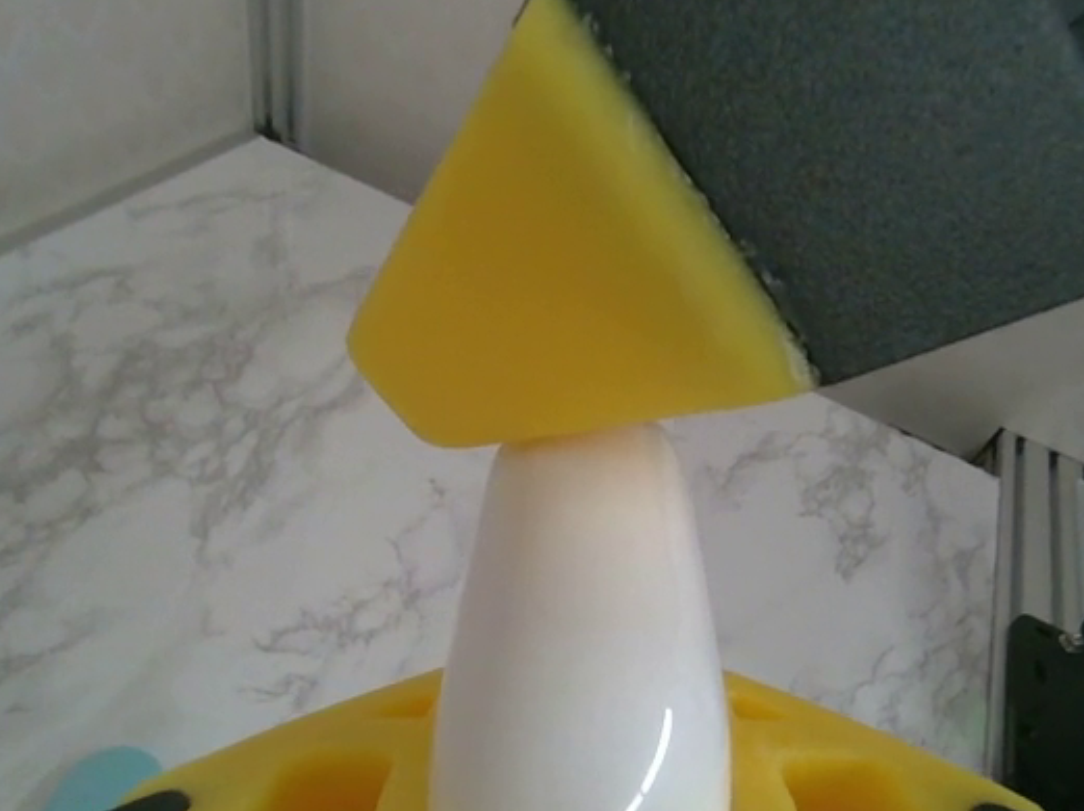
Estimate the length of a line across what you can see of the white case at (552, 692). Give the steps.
Physical size ~ 2.3 cm
Endpoints: (442, 692), (725, 692)
Size in pixels = 725 - 442 = 283 px
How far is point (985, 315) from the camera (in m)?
0.061
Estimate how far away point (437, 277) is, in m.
0.068
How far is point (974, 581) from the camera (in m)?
0.550
